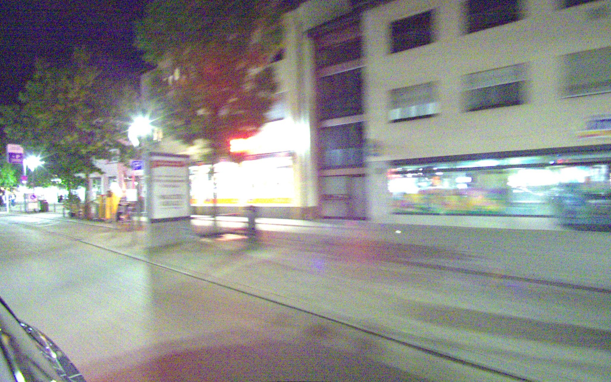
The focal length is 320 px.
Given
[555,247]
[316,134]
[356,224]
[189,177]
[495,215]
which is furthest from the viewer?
[316,134]

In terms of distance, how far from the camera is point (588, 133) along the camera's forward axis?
965 centimetres

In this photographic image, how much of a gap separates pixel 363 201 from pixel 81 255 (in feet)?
35.7

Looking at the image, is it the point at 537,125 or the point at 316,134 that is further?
the point at 316,134

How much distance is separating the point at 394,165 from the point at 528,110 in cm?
475

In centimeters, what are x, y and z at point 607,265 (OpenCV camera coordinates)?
(576, 139, 596)

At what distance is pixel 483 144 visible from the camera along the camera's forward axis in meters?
11.3

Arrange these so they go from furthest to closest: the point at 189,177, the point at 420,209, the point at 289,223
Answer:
the point at 289,223, the point at 420,209, the point at 189,177

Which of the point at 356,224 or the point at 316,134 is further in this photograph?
the point at 316,134

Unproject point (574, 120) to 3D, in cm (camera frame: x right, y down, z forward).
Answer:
(851, -210, 987)

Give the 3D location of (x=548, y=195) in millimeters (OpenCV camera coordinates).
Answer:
(8638, 198, 11053)

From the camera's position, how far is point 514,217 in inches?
424

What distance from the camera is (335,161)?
15.5 m

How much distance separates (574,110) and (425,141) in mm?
4436

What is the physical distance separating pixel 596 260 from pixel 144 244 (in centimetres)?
1104

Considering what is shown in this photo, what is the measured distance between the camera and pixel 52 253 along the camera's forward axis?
338 inches

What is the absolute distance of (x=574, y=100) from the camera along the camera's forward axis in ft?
32.4

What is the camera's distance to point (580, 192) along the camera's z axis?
565 inches

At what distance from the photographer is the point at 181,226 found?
30.6 feet

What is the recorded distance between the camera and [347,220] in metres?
15.2

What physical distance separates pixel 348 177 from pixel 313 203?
85.9 inches

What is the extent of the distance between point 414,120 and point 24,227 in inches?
785
